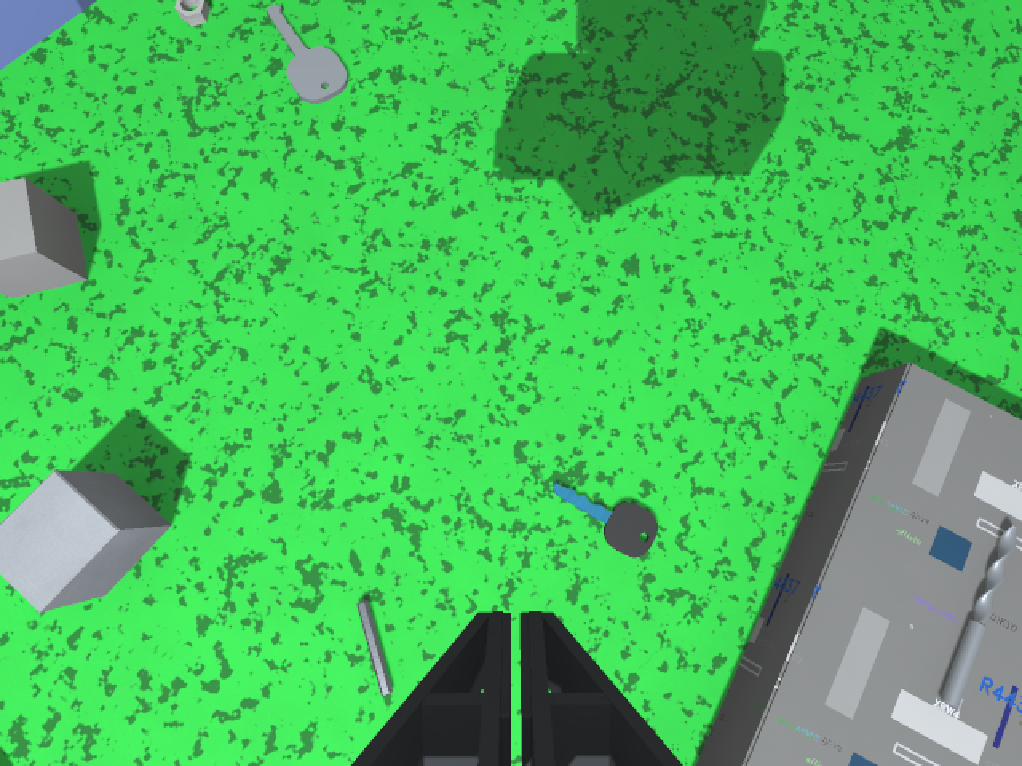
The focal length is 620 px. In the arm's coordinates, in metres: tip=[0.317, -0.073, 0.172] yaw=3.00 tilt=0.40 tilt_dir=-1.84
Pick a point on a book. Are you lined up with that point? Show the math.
Book: at (890, 596)
Spot straight below the gripper: (490, 540)
Offset right in the picture ~ 0.155 m
Offset up in the picture ~ -0.019 m
Picture right, in the arm's axes = (cos(yaw), sin(yaw)) = (cos(3.00), sin(3.00)) = (-0.990, 0.141)
Picture up, in the arm's axes = (-sin(yaw), cos(yaw)) = (-0.141, -0.990)
Move = offset right * picture right + offset up * picture up = 0.155 * (-0.990, 0.141) + (-0.019) * (-0.141, -0.990) = (-0.151, 0.041) m
Target = tip + move = (0.317, -0.073) + (-0.151, 0.041) = (0.166, -0.032) m
Distance to move = sqrt((-0.151)**2 + 0.041**2) = 0.156 m
Lined up (within 0.02 m)? 0.156 >= 0.02, so no
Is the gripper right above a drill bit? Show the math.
Drill bit: at (978, 624)
Spot straight below the gripper: (490, 540)
Offset right in the picture ~ 0.185 m
Offset up in the picture ~ -0.029 m
Picture right, in the arm's axes = (cos(yaw), sin(yaw)) = (cos(3.00), sin(3.00)) = (-0.990, 0.141)
Picture up, in the arm's axes = (-sin(yaw), cos(yaw)) = (-0.141, -0.990)
Move = offset right * picture right + offset up * picture up = 0.185 * (-0.990, 0.141) + (-0.029) * (-0.141, -0.990) = (-0.179, 0.055) m
Target = tip + move = (0.317, -0.073) + (-0.179, 0.055) = (0.138, -0.018) m
Distance to move = sqrt((-0.179)**2 + 0.055**2) = 0.187 m
Lined up (within 0.02 m)? 0.187 >= 0.02, so no
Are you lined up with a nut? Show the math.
Nut: at (194, 15)
Spot straight below the gripper: (490, 540)
Offset right in the picture ~ -0.147 m
Offset up in the picture ~ 0.251 m
Picture right, in the arm's axes = (cos(yaw), sin(yaw)) = (cos(3.00), sin(3.00)) = (-0.990, 0.141)
Picture up, in the arm's axes = (-sin(yaw), cos(yaw)) = (-0.141, -0.990)
Move = offset right * picture right + offset up * picture up = -0.147 * (-0.990, 0.141) + 0.251 * (-0.141, -0.990) = (0.110, -0.269) m
Target = tip + move = (0.317, -0.073) + (0.110, -0.269) = (0.427, -0.342) m
Distance to move = sqrt(0.110**2 + (-0.269)**2) = 0.291 m
Lined up (within 0.02 m)? 0.291 >= 0.02, so no
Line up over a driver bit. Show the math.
Driver bit: at (374, 648)
Spot straight below the gripper: (490, 540)
Offset right in the picture ~ -0.048 m
Offset up in the picture ~ -0.043 m
Picture right, in the arm's axes = (cos(yaw), sin(yaw)) = (cos(3.00), sin(3.00)) = (-0.990, 0.141)
Picture up, in the arm's axes = (-sin(yaw), cos(yaw)) = (-0.141, -0.990)
Move = offset right * picture right + offset up * picture up = -0.048 * (-0.990, 0.141) + (-0.043) * (-0.141, -0.990) = (0.054, 0.036) m
Target = tip + move = (0.317, -0.073) + (0.054, 0.036) = (0.371, -0.037) m
Distance to move = sqrt(0.054**2 + 0.036**2) = 0.065 m
Already lined up (within 0.02 m)? 0.065 >= 0.02, so no
